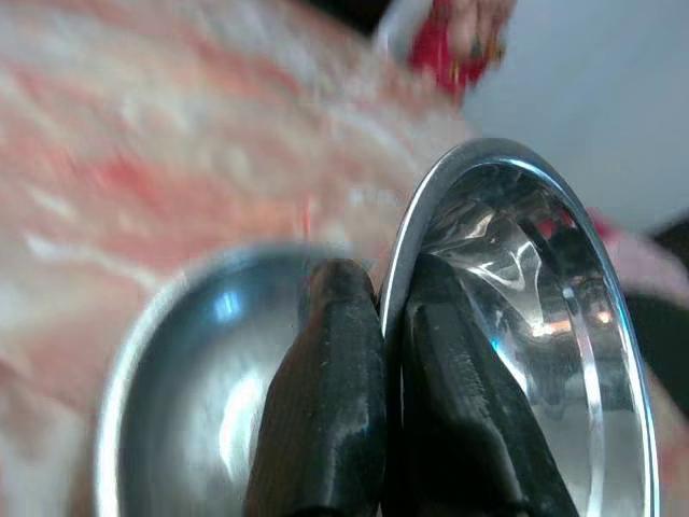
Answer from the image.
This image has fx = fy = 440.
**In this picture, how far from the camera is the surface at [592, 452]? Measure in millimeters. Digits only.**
170

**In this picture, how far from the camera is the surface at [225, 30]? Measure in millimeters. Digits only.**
462

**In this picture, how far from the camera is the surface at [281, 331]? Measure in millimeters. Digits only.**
197

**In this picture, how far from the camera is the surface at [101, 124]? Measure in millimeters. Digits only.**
256

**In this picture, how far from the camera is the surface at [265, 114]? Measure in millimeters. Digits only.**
376

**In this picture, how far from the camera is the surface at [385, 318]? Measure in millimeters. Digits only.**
77

